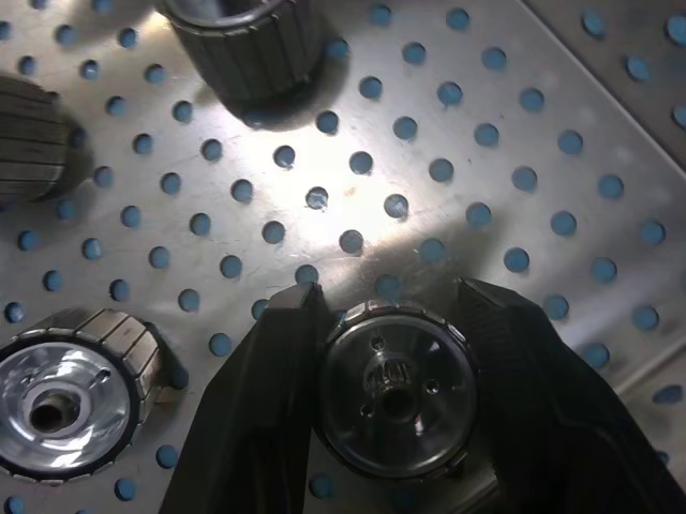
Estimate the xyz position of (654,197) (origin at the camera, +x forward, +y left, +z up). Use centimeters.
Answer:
(10.4, -7.8, 1.6)

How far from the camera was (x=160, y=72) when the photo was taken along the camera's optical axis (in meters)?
0.119

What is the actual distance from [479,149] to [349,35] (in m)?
0.047

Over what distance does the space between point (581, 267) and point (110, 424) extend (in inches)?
4.72

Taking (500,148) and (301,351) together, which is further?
(500,148)

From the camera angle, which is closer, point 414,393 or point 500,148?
point 414,393

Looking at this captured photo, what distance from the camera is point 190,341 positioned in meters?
0.111

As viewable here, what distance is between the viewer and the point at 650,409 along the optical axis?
100 millimetres

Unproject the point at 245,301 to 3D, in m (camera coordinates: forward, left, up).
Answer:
(0.111, 0.026, -0.011)

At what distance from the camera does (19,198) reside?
0.114 meters

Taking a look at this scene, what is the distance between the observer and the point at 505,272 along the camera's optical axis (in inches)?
4.13

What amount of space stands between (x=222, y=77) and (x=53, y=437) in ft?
0.315

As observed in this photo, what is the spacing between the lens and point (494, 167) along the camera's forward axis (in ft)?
0.355

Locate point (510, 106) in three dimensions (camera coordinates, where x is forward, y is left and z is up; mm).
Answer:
(109, -43, 40)

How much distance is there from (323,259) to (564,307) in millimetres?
61

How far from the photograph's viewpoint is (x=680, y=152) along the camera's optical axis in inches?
4.11

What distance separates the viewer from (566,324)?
0.103 m

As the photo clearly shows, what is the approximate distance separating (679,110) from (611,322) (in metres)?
0.057

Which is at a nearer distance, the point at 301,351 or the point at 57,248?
the point at 301,351

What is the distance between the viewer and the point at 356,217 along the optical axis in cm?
11.0

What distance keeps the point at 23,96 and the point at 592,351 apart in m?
0.155
